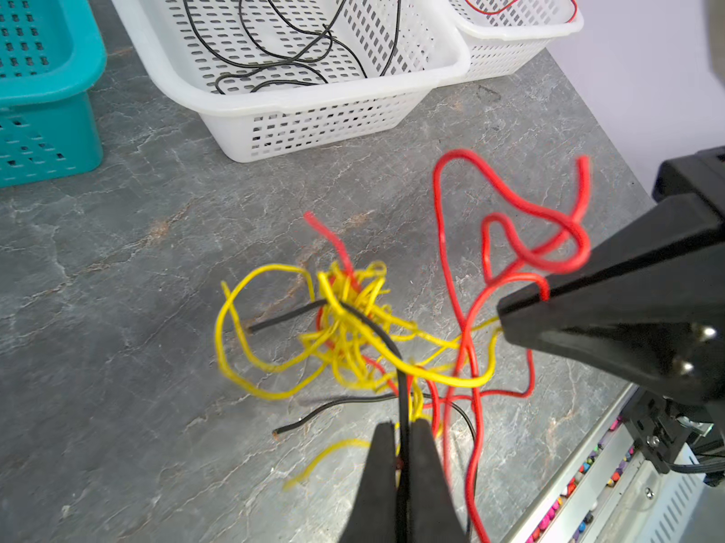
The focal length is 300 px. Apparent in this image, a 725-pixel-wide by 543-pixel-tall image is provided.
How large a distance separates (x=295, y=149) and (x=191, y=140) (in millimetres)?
91

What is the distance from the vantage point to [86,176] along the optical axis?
0.265 meters

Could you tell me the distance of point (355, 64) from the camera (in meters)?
0.377

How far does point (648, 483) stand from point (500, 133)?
43.3 cm

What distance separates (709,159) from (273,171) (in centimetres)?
30.4

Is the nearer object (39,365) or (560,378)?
(39,365)

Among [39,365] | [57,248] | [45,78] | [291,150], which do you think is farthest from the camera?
[291,150]

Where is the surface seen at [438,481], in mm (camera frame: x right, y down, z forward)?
(16, 41, 63)

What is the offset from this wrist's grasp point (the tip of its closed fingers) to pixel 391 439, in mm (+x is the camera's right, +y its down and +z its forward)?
(-1, -6, -10)

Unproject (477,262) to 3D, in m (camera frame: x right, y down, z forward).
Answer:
(0.132, -0.010, 0.335)

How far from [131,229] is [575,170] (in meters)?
0.558

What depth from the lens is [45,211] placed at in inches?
9.83

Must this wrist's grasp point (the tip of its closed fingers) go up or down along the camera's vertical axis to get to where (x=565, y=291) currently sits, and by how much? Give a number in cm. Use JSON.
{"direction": "up", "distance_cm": 4.2}

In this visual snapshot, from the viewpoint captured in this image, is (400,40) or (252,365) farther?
(400,40)

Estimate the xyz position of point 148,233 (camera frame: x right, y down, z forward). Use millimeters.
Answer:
(-166, -28, 262)

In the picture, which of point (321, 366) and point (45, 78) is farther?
point (321, 366)

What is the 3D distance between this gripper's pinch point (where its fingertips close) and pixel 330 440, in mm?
169

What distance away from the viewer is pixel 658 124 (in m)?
0.467

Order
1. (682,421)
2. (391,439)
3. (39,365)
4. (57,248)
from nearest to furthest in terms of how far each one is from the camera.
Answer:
(391,439) → (39,365) → (57,248) → (682,421)

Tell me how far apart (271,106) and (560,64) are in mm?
630

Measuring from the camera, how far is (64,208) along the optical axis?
0.832ft

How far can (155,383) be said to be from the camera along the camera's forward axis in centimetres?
23.1

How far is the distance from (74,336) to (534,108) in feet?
1.980

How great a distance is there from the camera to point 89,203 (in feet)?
0.849

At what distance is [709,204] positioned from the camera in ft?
0.311

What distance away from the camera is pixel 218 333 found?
0.818ft

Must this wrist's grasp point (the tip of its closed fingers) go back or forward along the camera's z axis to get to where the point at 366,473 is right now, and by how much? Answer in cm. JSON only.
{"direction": "back", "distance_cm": 1.9}
